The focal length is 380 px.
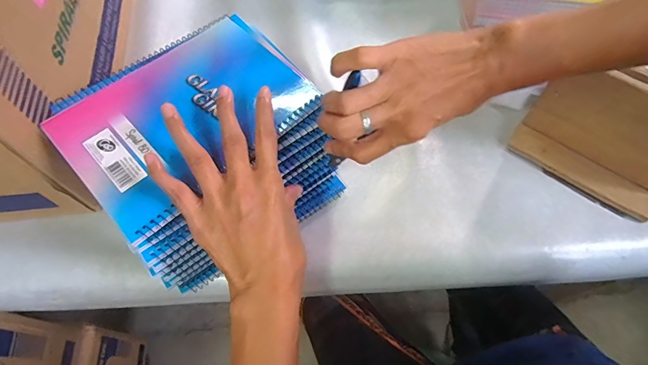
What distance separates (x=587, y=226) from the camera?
405mm

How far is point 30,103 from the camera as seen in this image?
319 millimetres

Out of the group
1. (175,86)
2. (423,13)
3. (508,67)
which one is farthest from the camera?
(423,13)

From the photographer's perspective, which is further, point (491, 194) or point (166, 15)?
point (166, 15)

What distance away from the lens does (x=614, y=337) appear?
1153 millimetres

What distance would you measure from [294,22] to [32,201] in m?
0.396

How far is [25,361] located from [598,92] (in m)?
0.821

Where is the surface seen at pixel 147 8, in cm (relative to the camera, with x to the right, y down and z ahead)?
(-25.5, -25.1, 55.4)

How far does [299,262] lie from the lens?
288mm

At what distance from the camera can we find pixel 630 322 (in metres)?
1.154

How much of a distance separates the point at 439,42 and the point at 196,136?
0.206m

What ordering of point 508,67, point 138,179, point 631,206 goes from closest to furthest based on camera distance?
point 508,67, point 138,179, point 631,206

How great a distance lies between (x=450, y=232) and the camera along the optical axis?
39.4cm

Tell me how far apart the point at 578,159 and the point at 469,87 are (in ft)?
0.791

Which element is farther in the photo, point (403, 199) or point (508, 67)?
point (403, 199)

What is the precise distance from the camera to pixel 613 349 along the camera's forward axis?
1.142 m

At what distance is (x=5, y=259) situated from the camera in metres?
0.381

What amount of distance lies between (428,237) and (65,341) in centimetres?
67.4

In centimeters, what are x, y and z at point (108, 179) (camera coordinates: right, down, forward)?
(-17.0, -0.2, 29.9)

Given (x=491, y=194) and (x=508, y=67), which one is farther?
(x=491, y=194)

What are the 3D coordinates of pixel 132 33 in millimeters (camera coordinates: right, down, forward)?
(-264, -205, 529)

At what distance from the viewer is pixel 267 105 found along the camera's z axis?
31.1 cm

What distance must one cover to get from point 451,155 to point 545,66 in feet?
0.605
